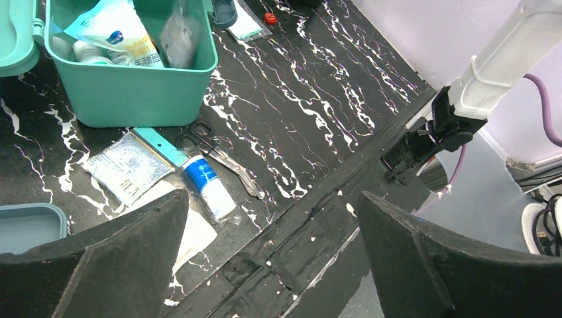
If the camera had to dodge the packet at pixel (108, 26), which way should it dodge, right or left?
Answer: Right.
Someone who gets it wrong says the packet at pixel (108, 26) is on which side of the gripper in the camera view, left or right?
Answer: Right.
